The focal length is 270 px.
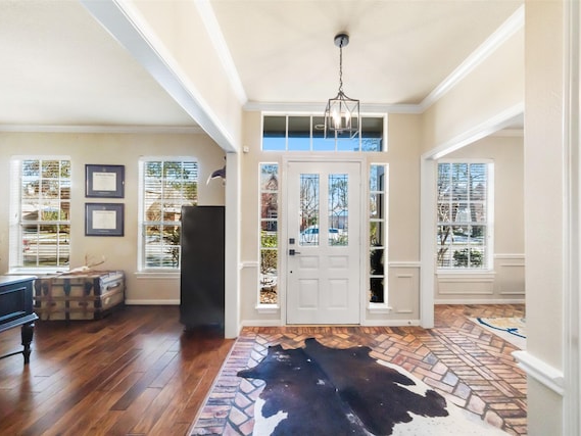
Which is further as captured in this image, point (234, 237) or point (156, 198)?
point (156, 198)

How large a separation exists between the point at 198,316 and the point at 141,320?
3.36 ft

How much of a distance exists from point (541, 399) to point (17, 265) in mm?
6307

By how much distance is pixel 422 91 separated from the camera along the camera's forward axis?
3.09 m

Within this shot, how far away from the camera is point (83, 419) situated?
6.31 ft

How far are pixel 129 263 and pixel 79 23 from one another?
3.29 meters

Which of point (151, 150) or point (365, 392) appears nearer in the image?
point (365, 392)

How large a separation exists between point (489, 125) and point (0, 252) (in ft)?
22.0

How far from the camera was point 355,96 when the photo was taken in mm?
3232

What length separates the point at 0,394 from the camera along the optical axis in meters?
2.19

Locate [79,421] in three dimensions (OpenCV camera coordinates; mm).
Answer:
(-1464, 1412, 1906)

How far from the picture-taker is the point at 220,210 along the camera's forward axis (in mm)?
3350

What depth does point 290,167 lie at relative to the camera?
11.4 ft

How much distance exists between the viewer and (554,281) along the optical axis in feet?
3.01

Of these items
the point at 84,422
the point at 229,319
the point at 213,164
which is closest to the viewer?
the point at 84,422

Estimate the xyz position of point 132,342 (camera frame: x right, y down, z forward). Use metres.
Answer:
(-1.78, 1.41, 3.08)

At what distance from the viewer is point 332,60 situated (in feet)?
8.21

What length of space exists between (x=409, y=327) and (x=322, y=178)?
2.27 meters

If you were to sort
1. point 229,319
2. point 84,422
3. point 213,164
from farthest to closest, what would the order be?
point 213,164
point 229,319
point 84,422

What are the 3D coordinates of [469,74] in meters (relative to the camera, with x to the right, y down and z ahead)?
(1.76, -1.41, 2.55)

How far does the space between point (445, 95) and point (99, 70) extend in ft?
12.1

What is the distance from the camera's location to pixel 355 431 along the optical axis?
173 cm

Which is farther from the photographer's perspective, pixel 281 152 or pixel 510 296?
pixel 510 296
